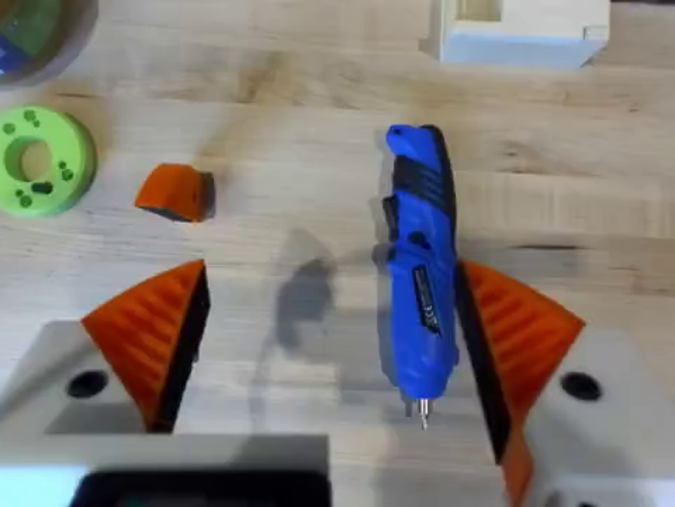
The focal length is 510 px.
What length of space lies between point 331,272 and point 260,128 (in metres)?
0.131

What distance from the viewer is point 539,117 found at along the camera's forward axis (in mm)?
422

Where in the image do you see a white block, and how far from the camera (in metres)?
[519,34], 0.374 metres

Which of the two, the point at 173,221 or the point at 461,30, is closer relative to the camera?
the point at 461,30

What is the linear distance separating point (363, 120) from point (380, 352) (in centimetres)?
18.8

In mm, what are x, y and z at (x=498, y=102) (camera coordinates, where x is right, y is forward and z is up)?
(131, 422, 124)

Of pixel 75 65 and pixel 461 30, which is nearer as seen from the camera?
pixel 461 30

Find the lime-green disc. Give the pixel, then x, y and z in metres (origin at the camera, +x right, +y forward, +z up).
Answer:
(33, 159), at (-0.251, 0.414, 0.077)

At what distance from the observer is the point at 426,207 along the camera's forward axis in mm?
379

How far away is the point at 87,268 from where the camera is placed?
1.354 feet

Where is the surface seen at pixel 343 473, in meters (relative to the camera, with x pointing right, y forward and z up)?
(0.005, 0.406, -0.173)

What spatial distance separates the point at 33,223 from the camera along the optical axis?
0.414 meters

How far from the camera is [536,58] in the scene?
40.8 cm

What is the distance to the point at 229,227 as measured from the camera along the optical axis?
415mm

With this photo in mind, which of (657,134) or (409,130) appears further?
(657,134)

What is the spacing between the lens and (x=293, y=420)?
1.338 feet

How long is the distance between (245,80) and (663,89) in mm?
341

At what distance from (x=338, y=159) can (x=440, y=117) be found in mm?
91

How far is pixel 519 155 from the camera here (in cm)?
42.0

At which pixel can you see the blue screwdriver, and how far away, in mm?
(419, 268), 373 mm
